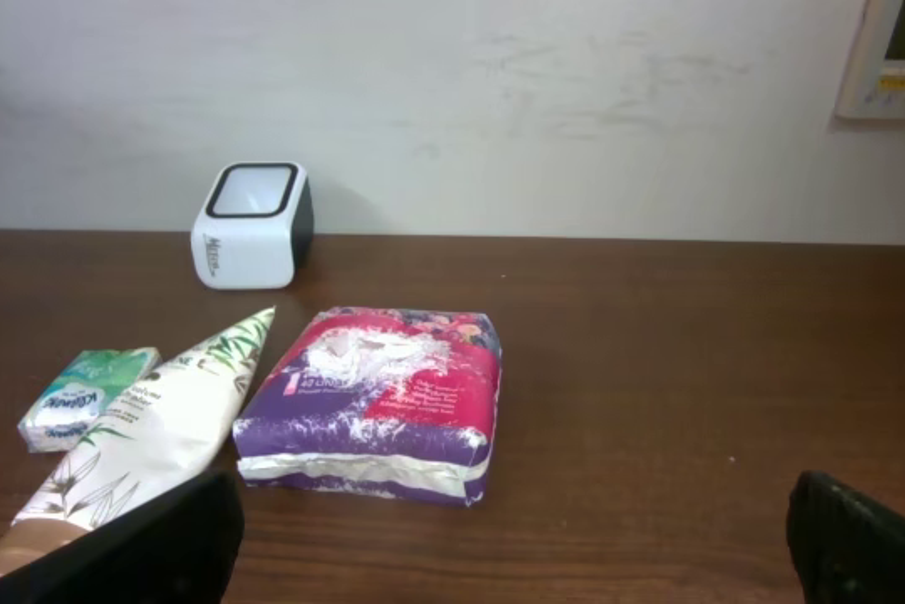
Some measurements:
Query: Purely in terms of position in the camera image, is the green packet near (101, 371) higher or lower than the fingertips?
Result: higher
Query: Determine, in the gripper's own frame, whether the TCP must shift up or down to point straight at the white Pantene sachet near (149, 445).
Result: down
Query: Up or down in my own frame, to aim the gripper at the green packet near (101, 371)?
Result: down
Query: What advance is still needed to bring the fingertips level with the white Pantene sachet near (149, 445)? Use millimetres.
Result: 154 millimeters
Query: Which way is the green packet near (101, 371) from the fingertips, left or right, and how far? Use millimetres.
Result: 265 millimeters to the left
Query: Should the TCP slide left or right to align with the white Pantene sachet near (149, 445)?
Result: left
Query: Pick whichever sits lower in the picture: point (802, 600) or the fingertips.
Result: point (802, 600)
